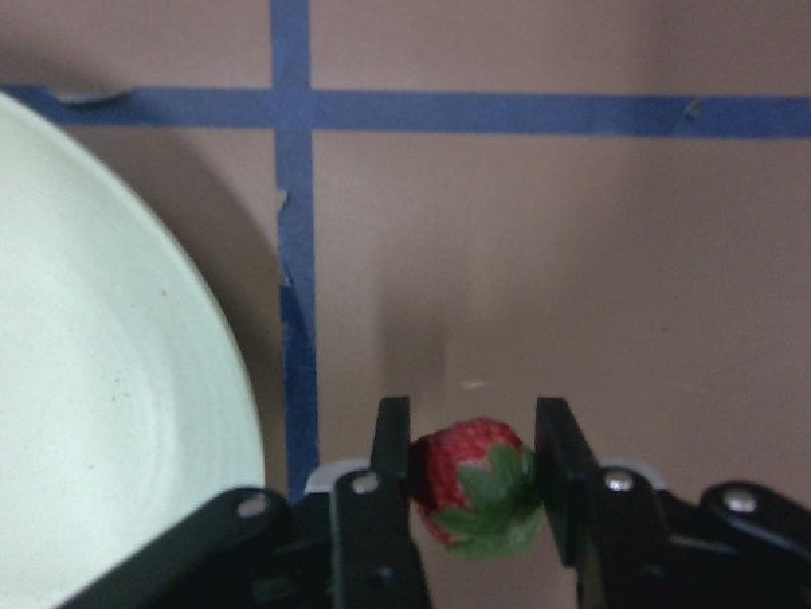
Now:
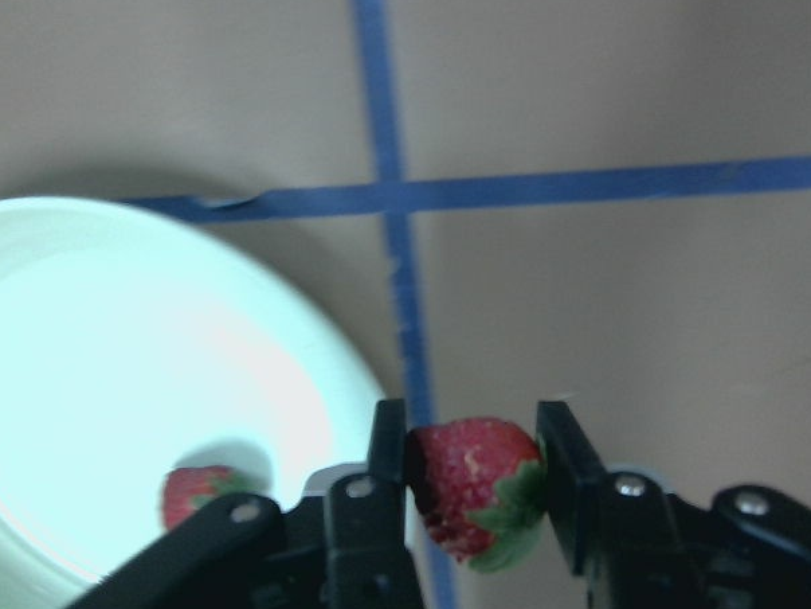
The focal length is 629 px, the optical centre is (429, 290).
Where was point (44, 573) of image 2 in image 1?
out of view
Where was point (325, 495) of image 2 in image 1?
on the gripper
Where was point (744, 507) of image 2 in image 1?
on the gripper
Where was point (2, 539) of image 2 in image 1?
out of view
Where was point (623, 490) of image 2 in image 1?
on the gripper
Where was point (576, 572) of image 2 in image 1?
on the gripper
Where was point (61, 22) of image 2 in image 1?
out of view
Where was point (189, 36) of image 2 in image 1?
out of view
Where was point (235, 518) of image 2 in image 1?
on the gripper
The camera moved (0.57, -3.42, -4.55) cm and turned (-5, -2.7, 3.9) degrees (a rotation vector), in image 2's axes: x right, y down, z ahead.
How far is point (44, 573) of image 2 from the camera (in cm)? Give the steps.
Same point in image 1: out of view, so can't triangulate
Estimated depth ≈ 25.6 cm
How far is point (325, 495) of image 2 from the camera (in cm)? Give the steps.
Same point in image 1: it moves with the camera, so can't triangulate
Estimated depth ≈ 11.1 cm
